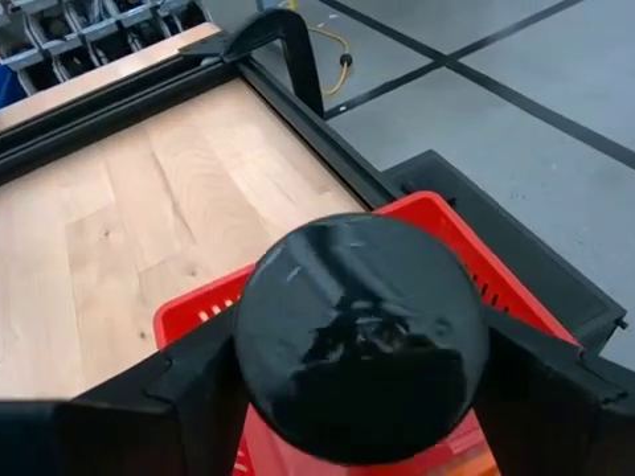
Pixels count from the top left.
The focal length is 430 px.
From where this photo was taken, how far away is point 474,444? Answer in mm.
140 mm

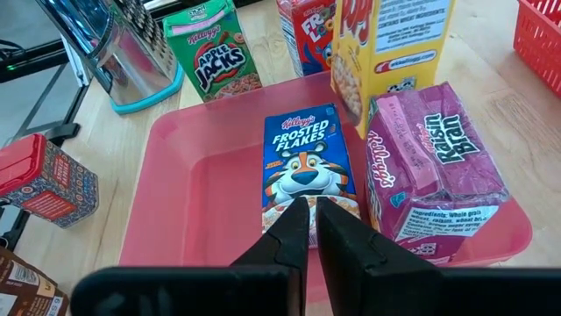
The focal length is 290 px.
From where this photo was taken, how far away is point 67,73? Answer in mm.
572 mm

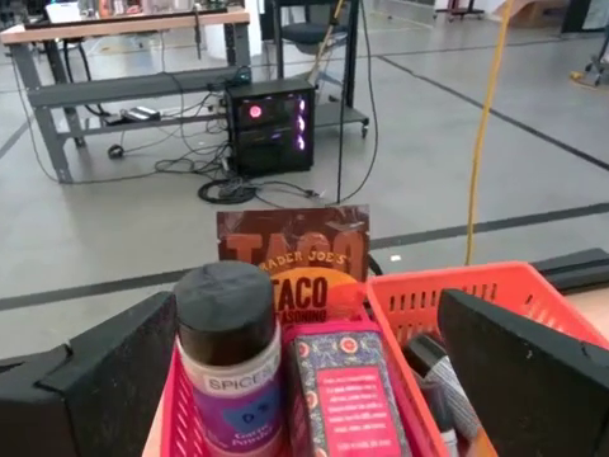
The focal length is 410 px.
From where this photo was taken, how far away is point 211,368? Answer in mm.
165 mm

